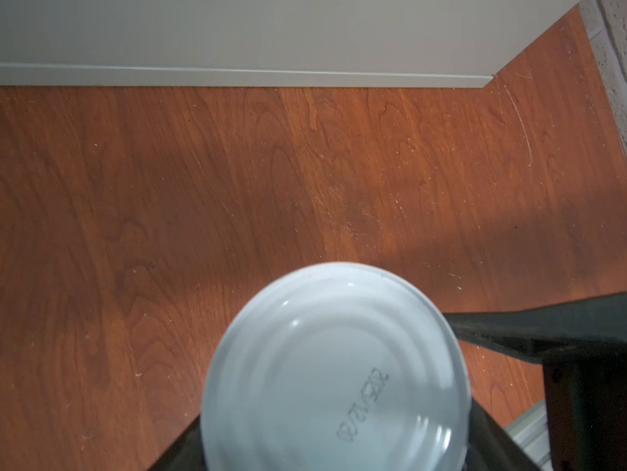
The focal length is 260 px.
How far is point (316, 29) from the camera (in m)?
0.218
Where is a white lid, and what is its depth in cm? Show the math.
Position in the image: (337, 385)
Opposite edges: (210, 366), (465, 366)
Apparent size = 465 - 210 = 255 px
Actual size ≈ 7.2 cm
Distance = focal length * actual size / apparent size = 260 * 7.2 / 255 = 7.3 cm
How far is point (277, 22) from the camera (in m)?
0.203
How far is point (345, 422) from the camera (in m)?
0.075
